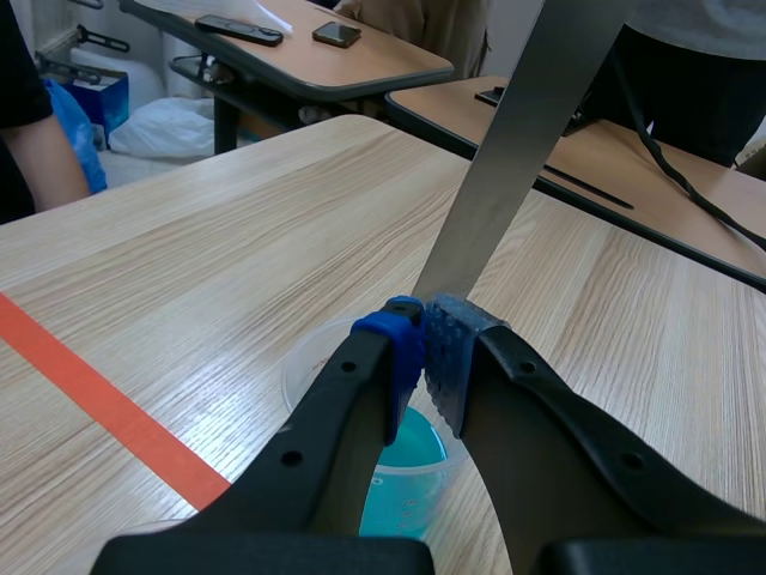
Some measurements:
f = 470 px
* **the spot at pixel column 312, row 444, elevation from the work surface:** 186 millimeters
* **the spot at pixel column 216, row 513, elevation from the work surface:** 188 millimeters
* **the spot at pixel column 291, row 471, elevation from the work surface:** 188 millimeters
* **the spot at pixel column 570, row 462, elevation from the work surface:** 191 millimeters
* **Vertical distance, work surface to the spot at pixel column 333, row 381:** 182 millimeters
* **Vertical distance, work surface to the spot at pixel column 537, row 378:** 190 millimeters
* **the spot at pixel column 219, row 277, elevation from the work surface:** 0 millimeters
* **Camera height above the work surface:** 249 millimeters
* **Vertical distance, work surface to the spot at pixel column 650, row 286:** 0 millimeters
